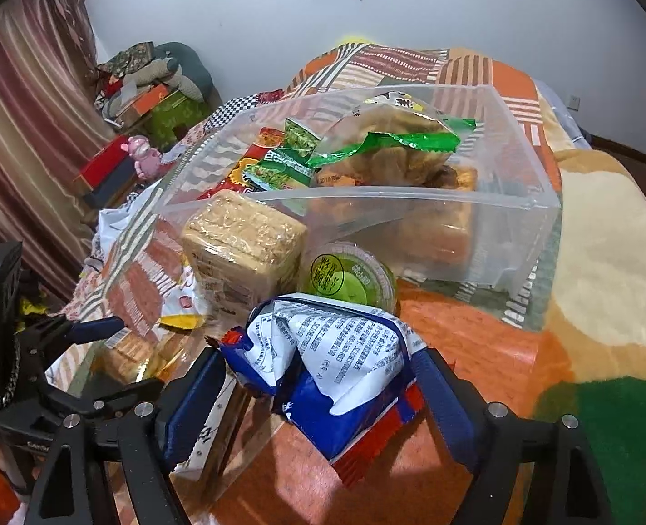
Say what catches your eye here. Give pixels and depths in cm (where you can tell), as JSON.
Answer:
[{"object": "clear plastic bin", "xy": [373, 215]}, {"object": "crumpled blue-and-white snack bag", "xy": [332, 365], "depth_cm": 8.5}]

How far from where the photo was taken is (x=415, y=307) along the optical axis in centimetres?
15.6

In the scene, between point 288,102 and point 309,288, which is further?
point 288,102

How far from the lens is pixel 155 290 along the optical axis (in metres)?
0.225

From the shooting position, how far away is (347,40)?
1101mm

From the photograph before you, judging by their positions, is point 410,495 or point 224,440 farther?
point 224,440

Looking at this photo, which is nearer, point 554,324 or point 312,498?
point 312,498

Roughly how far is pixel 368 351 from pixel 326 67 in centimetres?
64.1

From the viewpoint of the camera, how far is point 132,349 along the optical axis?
162 millimetres

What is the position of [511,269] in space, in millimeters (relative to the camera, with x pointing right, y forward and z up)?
(104, 129, -2)

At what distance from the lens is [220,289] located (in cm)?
13.9

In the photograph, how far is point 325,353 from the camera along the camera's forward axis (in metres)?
0.086

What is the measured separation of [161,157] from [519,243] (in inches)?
46.82

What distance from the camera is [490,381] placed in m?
0.112

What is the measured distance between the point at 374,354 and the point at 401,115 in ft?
0.369

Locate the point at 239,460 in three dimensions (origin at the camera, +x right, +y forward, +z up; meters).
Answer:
(-0.043, 0.114, -0.101)

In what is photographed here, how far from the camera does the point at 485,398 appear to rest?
10.7 centimetres

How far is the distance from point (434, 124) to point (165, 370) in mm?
214
